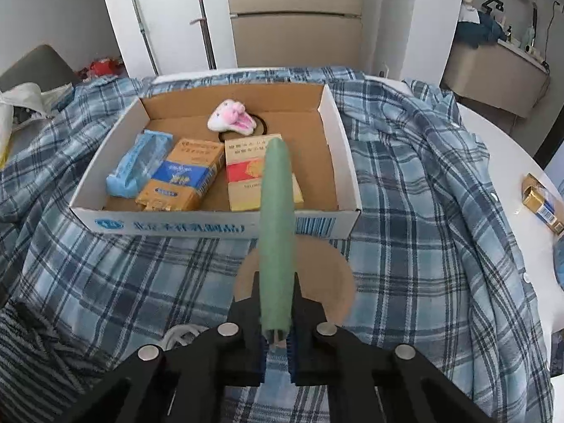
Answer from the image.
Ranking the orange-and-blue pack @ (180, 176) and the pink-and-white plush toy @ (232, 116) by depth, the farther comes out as the pink-and-white plush toy.
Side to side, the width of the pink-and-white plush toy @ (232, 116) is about 4.9 cm.
